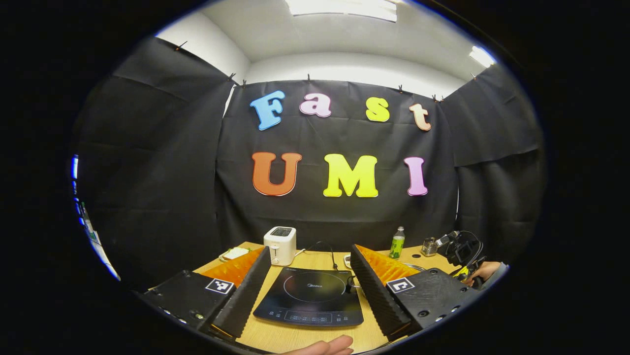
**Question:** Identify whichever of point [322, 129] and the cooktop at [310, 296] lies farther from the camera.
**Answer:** Point [322, 129].

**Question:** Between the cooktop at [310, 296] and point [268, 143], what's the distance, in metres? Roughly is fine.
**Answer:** Roughly 0.93 m.

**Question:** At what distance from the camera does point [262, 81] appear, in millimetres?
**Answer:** Roughly 1294 mm.

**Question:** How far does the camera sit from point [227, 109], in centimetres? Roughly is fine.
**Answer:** Roughly 96 cm.

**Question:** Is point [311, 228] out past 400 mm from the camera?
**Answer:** Yes.

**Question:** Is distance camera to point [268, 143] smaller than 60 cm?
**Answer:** No.

